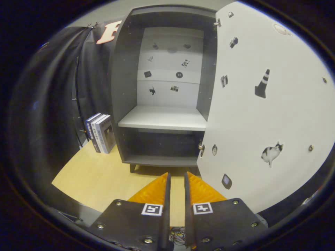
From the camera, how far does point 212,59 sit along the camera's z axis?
374 millimetres

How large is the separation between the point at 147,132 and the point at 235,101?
0.584m

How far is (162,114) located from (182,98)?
20.0 cm

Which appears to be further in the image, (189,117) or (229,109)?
(189,117)

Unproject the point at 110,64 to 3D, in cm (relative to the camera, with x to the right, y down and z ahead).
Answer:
(-19.6, -23.4, 29.2)

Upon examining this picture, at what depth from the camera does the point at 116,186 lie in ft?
1.441

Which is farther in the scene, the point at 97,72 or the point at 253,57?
the point at 97,72

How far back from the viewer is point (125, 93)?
0.472 metres

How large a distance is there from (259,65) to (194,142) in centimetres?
55.9

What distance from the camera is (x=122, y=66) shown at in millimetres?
374

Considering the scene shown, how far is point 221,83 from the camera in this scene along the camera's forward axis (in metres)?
0.294

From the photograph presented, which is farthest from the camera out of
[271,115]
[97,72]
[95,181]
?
[97,72]

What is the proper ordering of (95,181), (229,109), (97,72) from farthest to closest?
(97,72)
(95,181)
(229,109)

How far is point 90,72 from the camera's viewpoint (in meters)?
0.644

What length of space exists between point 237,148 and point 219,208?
191mm

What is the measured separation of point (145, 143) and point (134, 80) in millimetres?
399

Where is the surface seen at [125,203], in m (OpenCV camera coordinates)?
(-0.035, 0.068, 0.064)

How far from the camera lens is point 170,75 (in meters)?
0.586

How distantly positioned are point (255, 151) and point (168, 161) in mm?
390

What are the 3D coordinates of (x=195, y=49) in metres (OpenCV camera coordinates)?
(0.148, -0.510, 0.500)

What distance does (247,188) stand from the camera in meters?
0.145

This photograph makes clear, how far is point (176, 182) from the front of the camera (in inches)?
18.90

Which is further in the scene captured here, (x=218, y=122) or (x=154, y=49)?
(x=154, y=49)
